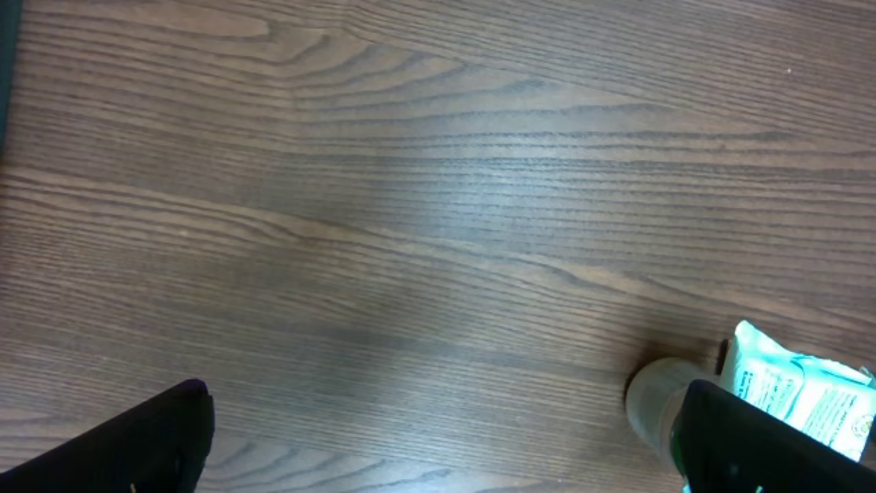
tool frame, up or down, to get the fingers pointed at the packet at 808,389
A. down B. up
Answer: A
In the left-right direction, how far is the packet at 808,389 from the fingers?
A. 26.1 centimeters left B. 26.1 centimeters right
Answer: B
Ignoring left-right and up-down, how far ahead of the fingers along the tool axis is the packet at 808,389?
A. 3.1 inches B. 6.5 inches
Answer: B
